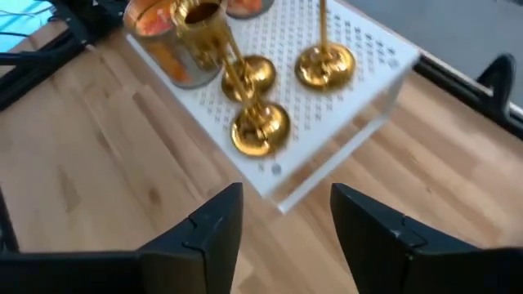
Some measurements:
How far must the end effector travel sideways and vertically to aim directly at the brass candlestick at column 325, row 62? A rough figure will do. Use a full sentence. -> For the TCP to aim directly at the brass candlestick at column 325, row 62, the required in-plane correction is 5cm right and 4cm up.
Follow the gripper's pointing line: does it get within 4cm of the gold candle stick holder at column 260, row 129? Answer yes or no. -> Yes
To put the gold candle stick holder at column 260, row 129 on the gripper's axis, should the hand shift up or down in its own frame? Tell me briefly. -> It's down in the gripper's frame.
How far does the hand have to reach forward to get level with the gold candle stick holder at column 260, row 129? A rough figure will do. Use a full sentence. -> To be level with the gold candle stick holder at column 260, row 129, the gripper must still advance 16cm.
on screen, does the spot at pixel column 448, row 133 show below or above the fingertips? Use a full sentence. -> In the image, the spot at pixel column 448, row 133 is above the fingertips.
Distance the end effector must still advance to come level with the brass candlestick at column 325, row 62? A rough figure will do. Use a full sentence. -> Projected onto the approach axis, the distance from the fingertips to the brass candlestick at column 325, row 62 comes to 20cm.
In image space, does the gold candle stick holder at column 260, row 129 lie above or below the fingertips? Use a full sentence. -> In the photo, the gold candle stick holder at column 260, row 129 is above the fingertips.
